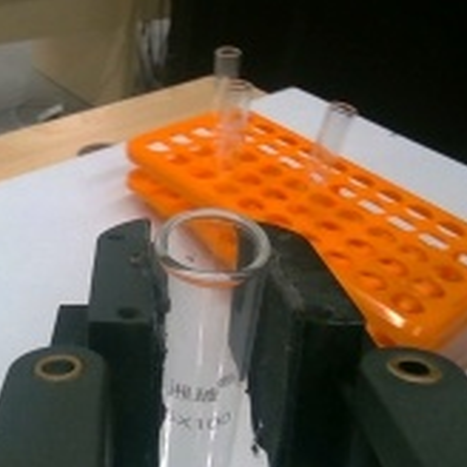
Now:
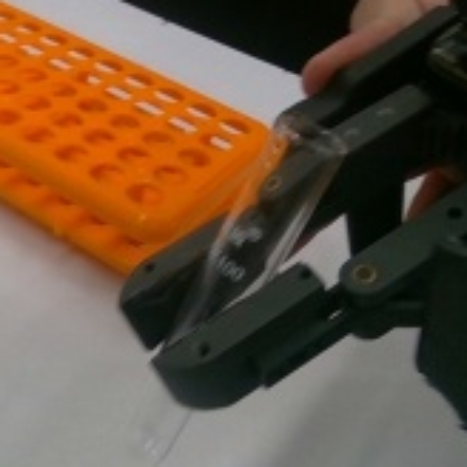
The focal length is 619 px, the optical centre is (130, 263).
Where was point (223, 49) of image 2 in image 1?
[452, 164]
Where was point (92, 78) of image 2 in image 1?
[346, 191]
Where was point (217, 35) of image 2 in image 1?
[418, 136]
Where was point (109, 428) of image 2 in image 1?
out of view
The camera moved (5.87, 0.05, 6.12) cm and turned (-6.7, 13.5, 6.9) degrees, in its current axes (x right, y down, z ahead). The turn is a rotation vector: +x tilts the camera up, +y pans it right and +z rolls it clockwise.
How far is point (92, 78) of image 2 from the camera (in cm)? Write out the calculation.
In image 1: (346, 191)
Lens distortion: small
Without the rotation = (346, 191) rotated by (6.7, -13.5, -6.9) degrees = (181, 105)
Parallax in x = 181 - 92 = 89 px
Pixels from centre = 181 - 130 = 51 px
Depth = (focal length * move right - pixels from centre * move ahead) / parallax = (619 * 5.87 - 51 * 6.12) / 89 = (3633.53 - 312.12) / 89 = 3321.41 / 89 = 37.3 cm
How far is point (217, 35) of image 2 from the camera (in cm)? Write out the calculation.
In image 1: (418, 136)
Lens distortion: small
Without the rotation = (418, 136) rotated by (6.7, -13.5, -6.9) degrees = (242, 46)
Parallax in x = 242 - 217 = 25 px
Pixels from centre = 242 - 130 = 112 px
Depth = (focal length * move right - pixels from centre * move ahead) / parallax = (619 * 5.87 - 112 * 6.12) / 25 = (3633.53 - 685.44) / 25 = 2948.09 / 25 = 117.9 cm
